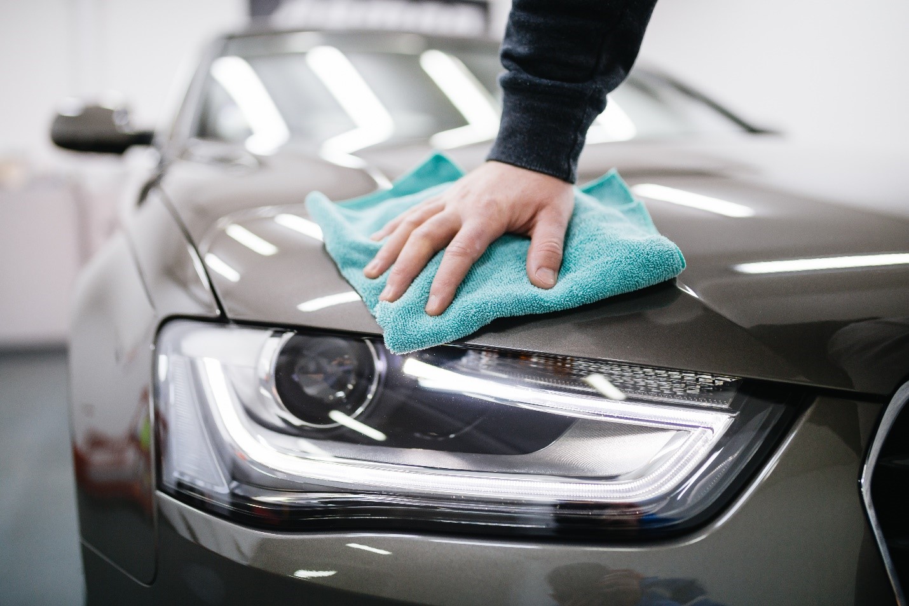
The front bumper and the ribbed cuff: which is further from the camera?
The ribbed cuff.
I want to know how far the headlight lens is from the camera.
30.1 inches.
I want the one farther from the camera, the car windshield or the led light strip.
The car windshield.
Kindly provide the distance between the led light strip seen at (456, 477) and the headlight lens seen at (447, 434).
1.6 inches.
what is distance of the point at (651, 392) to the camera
29.5 inches.
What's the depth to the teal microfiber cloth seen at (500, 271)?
33.0 inches.
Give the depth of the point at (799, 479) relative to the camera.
28.5 inches.
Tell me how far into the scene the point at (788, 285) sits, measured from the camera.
30.4 inches.
